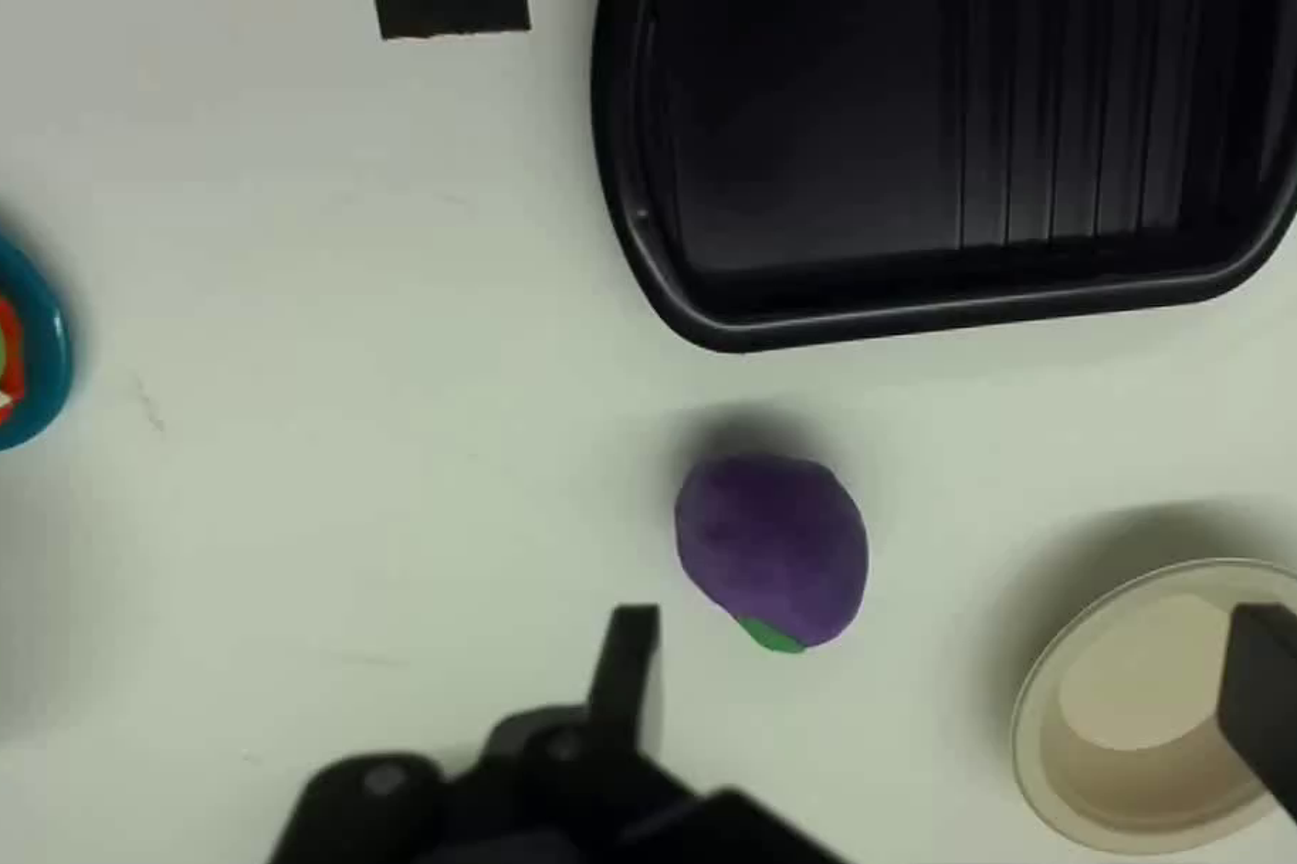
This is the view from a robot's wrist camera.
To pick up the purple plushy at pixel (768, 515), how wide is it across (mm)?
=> Approx. 71 millimetres
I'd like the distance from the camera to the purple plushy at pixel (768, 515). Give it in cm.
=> Approx. 37.0 centimetres
